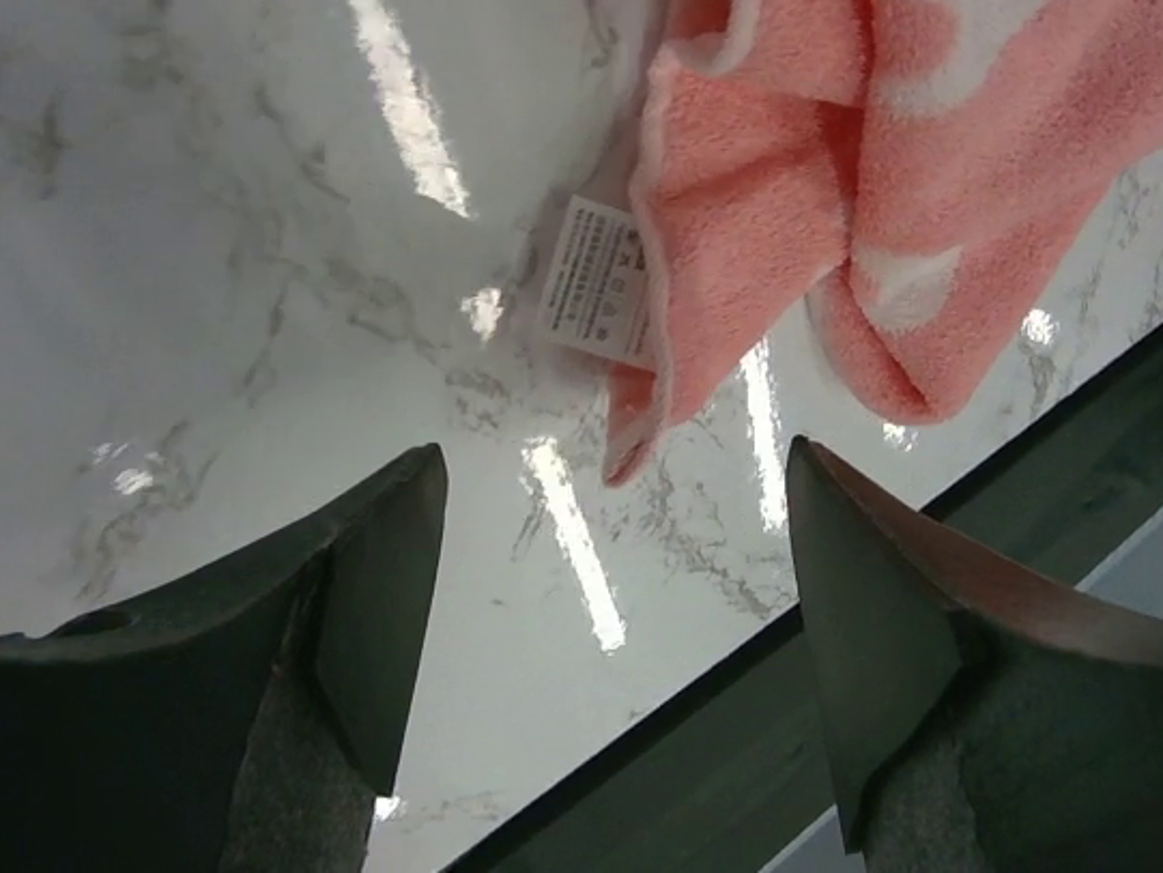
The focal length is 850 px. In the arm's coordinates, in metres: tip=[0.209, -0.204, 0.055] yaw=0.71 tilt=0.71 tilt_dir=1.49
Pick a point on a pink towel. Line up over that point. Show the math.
Pink towel: pixel (931, 39)
Spot straight below the gripper: (498, 372)
Offset right in the picture ≈ 0.066 m
Offset up in the picture ≈ 0.070 m
Picture right, in the arm's axes = (cos(yaw), sin(yaw)) = (cos(0.71), sin(0.71)) = (0.758, 0.652)
Picture up, in the arm's axes = (-sin(yaw), cos(yaw)) = (-0.652, 0.758)
Move = offset right × picture right + offset up × picture up = 0.066 × (0.758, 0.652) + 0.070 × (-0.652, 0.758) = (0.004, 0.096) m
Target = tip + move = (0.209, -0.204) + (0.004, 0.096) = (0.213, -0.108) m
Length of the move = √(0.004² + 0.096²) = 0.096 m
Lined up before moving (within 0.02 m)? 0.096 ≥ 0.02, so no
